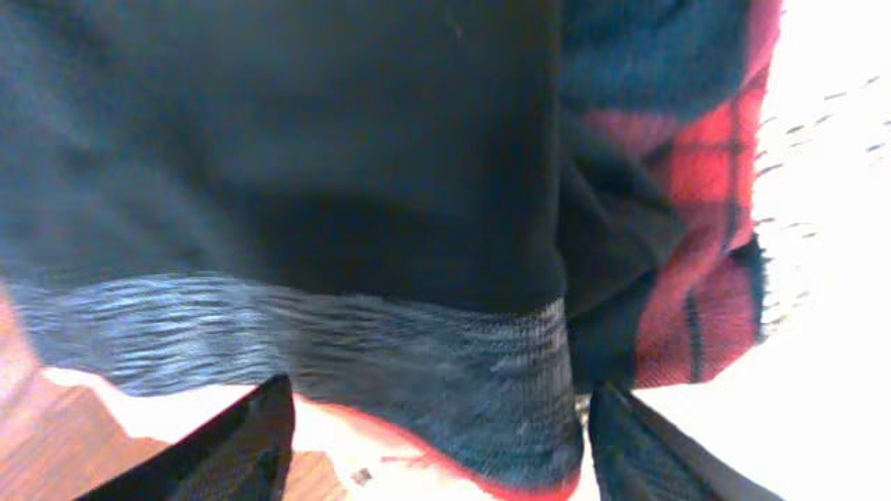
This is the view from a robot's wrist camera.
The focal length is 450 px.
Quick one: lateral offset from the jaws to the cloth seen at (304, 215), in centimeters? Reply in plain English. Measured sideways from the fingers, the position of the cloth seen at (304, 215) is 3.1 centimeters left.
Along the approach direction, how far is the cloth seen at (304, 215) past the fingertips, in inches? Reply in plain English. Only counting the approach direction, the cloth seen at (304, 215) is forward of the fingertip plane by 1.0 inches.
